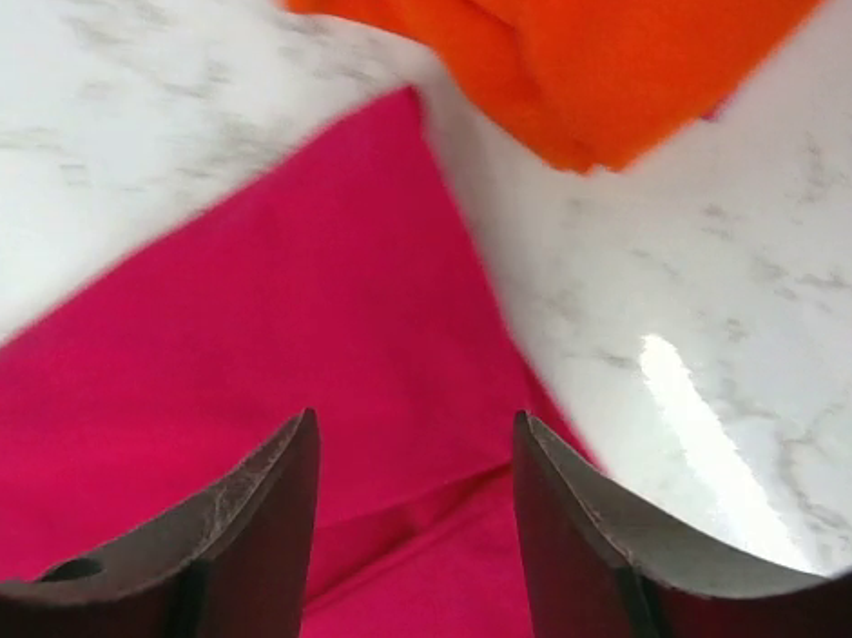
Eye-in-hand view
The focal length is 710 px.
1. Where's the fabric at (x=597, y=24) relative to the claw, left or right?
right
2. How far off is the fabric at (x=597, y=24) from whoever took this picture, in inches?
6.7 in
